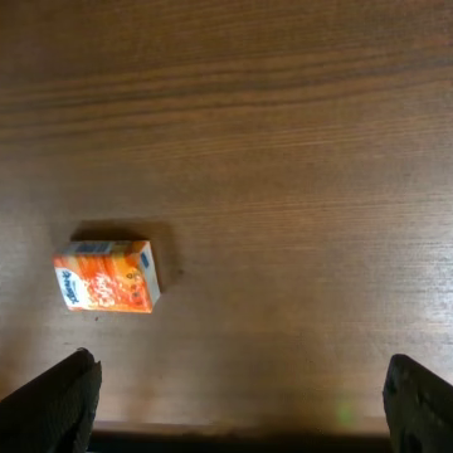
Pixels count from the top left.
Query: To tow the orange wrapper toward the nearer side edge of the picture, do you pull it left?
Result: yes
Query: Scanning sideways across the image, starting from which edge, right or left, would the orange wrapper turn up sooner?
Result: left
